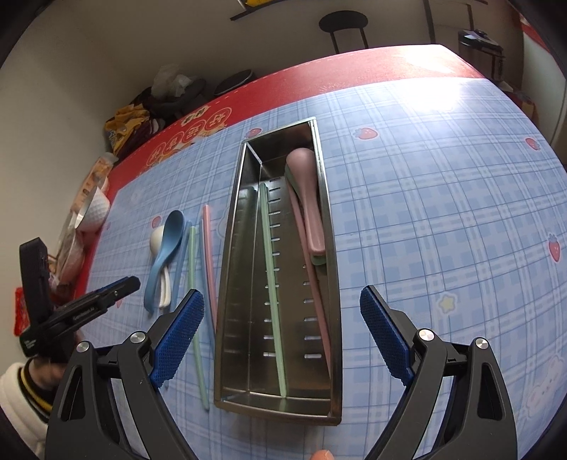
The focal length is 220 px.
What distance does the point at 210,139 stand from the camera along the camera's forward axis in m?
0.381

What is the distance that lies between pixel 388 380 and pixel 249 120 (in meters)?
0.416

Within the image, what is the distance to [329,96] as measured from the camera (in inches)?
11.72

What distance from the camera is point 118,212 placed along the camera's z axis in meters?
0.451

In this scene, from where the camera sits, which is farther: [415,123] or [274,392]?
[415,123]

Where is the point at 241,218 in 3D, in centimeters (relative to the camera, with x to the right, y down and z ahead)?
(-3.7, -1.6, 21.2)

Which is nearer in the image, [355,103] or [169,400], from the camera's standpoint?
[169,400]

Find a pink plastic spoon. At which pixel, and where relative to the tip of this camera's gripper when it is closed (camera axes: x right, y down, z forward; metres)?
(306, 191), offset (0.024, -0.078, 0.077)

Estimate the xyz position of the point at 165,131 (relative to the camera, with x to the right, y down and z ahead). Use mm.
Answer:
(-355, -323, 559)

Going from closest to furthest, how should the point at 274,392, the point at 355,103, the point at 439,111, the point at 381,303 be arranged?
the point at 381,303 → the point at 274,392 → the point at 439,111 → the point at 355,103

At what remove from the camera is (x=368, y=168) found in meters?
0.211

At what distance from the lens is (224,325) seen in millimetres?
157

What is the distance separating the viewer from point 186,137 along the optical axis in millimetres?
447

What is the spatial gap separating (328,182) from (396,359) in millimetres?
188

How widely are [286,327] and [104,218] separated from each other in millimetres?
608

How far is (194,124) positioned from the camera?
46.7 cm

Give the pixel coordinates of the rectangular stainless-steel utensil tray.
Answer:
(234, 269)

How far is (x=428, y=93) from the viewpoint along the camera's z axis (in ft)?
0.726

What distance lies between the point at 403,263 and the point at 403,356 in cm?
11.2
